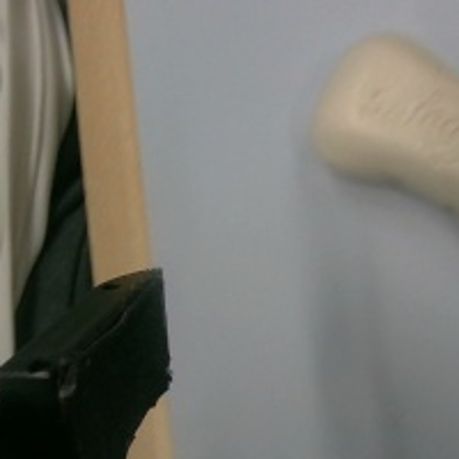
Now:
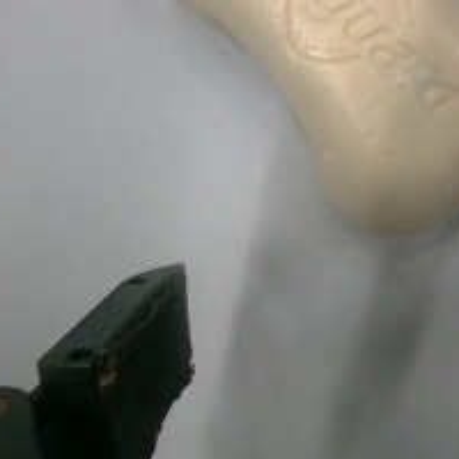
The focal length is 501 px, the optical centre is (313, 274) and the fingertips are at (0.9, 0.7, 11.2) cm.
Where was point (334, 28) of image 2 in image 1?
[457, 140]
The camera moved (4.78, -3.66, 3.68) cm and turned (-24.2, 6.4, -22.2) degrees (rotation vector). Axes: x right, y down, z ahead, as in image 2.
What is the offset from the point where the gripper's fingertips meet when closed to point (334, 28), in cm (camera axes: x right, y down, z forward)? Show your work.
In image 1: (457, 140)
Lens distortion: small
Without the rotation = (457, 140) rotated by (24.2, -6.4, 22.2) degrees = (513, -44)
Parallax in x = 513 - 334 = 179 px
Pixels from centre = 513 - 313 = 200 px
Depth = (focal length * move right - pixels from centre * move ahead) / parallax = (501 * 4.78 - 200 * 3.68) / 179 = (2394.78 - 736) / 179 = 1658.78 / 179 = 9.3 cm
Right of the camera = (x - centre x) * depth / focal length = (334 - 313) * 9.3 / 501 = 0.4 cm
Down from the camera = (y - centre y) * depth / focal length = (28 - 274) * 9.3 / 501 = -4.6 cm
From the fingertips = (right, down, depth) - fingertips = (0.4, -4.6, 9.3) - (0.9, 0.7, 11.2) = (-0.5, -5.3, -1.9) cm
Is that point where the fingertips would close? no
